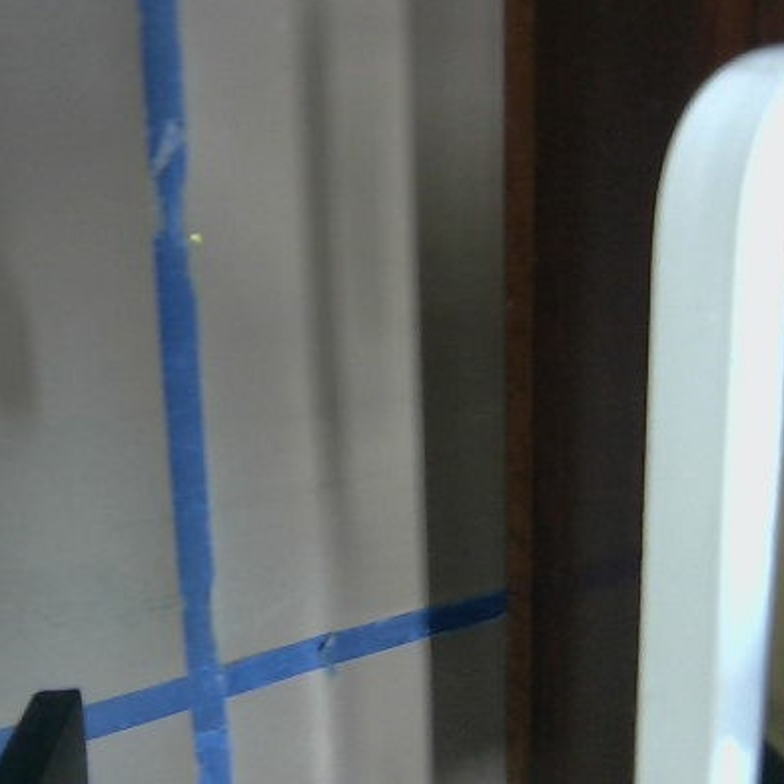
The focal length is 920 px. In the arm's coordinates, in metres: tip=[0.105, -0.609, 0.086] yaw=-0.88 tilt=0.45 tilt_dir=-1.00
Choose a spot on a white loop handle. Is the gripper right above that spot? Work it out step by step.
White loop handle: at (715, 491)
Going straight down, the gripper lands at: (185, 541)
Error right in the picture ~ 0.046 m
Error up in the picture ~ 0.040 m
Picture right, in the arm's axes = (cos(yaw), sin(yaw)) = (cos(-0.88), sin(-0.88)) = (0.637, -0.771)
Picture up, in the arm's axes = (-sin(yaw), cos(yaw)) = (0.771, 0.637)
Move = error right * picture right + error up * picture up = 0.046 * (0.637, -0.771) + 0.040 * (0.771, 0.637) = (0.060, -0.010) m
Goal = tip + move = (0.105, -0.609) + (0.060, -0.010) = (0.165, -0.619) m
Length of the move = sqrt(0.060**2 + (-0.010)**2) = 0.061 m
Lined up (within 0.02 m)? 0.061 >= 0.02, so no
